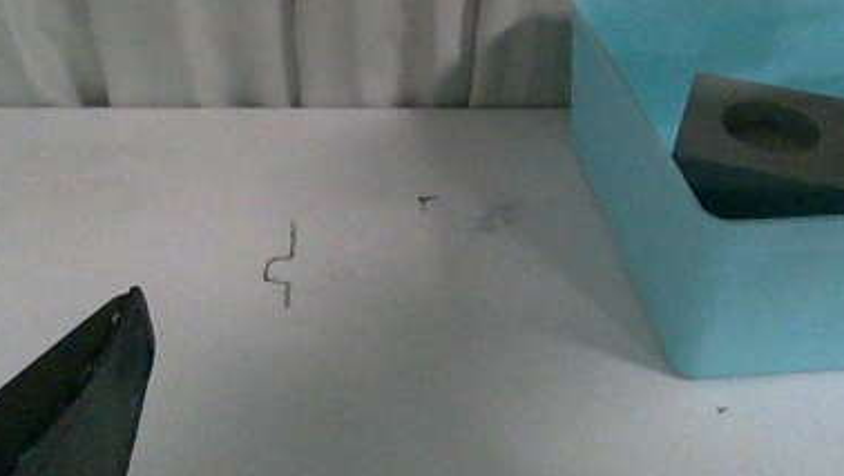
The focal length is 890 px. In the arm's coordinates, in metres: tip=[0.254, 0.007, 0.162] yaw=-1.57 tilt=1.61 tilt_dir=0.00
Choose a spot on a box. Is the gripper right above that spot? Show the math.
Box: at (773, 282)
Spot straight below the gripper: below the image
Gap right in the image ≈ 0.155 m
Gap up in the image ≈ 0.228 m
Image right, in the arm's axes = (cos(yaw), sin(yaw)) = (cos(-1.57), sin(-1.57)) = (0.001, -1.000)
Image up, in the arm's axes = (-sin(yaw), cos(yaw)) = (1.000, 0.001)
Move = gap right * image right + gap up * image up = 0.155 * (0.001, -1.000) + 0.228 * (1.000, 0.001) = (0.228, -0.155) m
Target = tip + move = (0.254, 0.007) + (0.228, -0.155) = (0.482, -0.148) m
Distance to move = sqrt(0.228^2 + (-0.155)^2) = 0.276 m
Lined up (within 0.02 m)? 0.276 >= 0.02, so no
